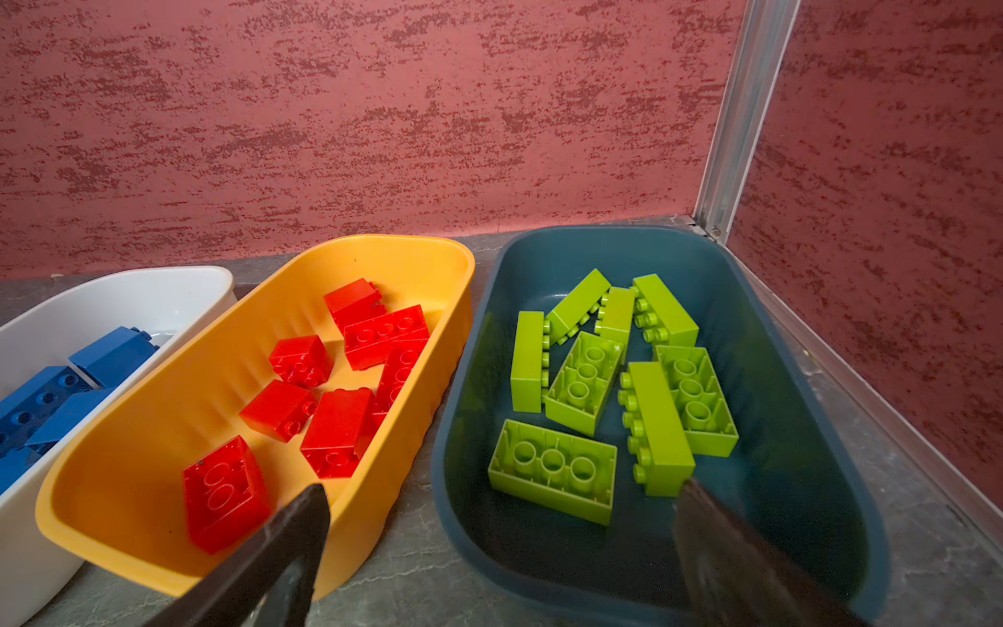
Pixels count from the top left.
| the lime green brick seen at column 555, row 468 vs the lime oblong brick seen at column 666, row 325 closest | the lime green brick |
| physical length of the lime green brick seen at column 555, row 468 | 65 millimetres |
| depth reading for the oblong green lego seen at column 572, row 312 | 269 millimetres |
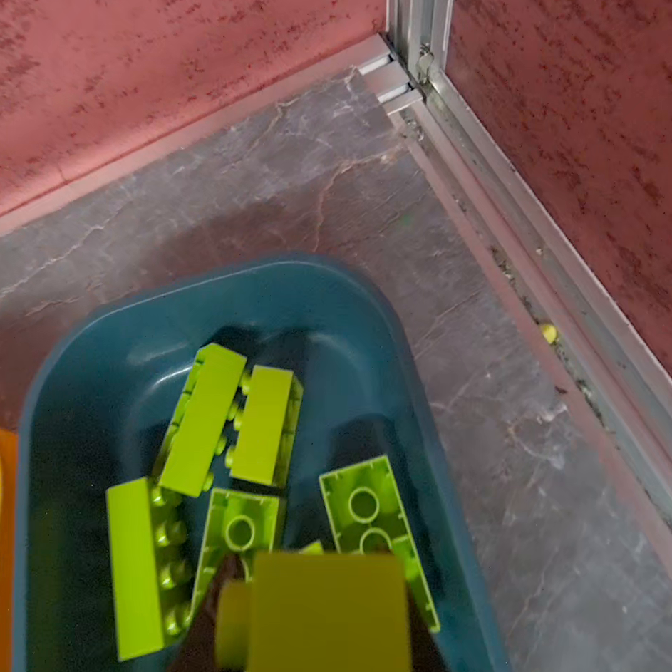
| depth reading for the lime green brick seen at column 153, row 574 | 200 millimetres |
